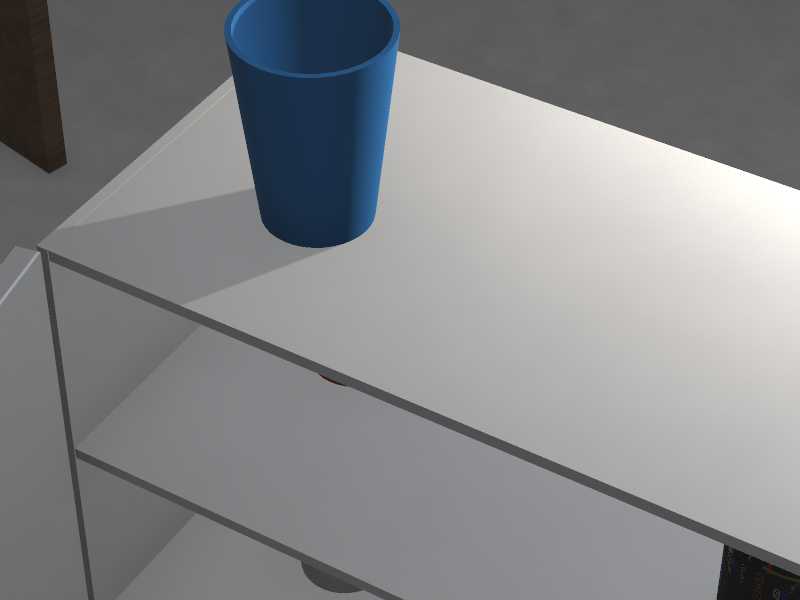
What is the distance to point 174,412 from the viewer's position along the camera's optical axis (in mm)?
1172

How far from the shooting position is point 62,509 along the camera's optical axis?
3.819 feet

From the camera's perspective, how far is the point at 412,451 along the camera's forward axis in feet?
3.774

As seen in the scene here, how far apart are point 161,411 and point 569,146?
25.5 centimetres

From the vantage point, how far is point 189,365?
120.0cm

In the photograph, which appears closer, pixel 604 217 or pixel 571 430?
pixel 571 430

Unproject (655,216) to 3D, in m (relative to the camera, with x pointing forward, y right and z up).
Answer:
(1.085, 0.124, 0.041)

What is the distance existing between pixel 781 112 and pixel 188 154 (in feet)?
6.918

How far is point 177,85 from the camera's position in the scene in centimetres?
317.3

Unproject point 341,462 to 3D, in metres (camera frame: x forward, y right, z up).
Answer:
(1.144, -0.030, -0.083)

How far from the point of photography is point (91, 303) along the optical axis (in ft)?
3.665

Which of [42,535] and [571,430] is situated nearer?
[571,430]

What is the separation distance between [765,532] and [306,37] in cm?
32.5

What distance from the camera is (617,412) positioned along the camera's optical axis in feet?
3.218

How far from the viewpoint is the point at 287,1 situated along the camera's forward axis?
3.441 feet

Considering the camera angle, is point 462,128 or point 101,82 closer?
point 462,128

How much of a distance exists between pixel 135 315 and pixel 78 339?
0.049 m
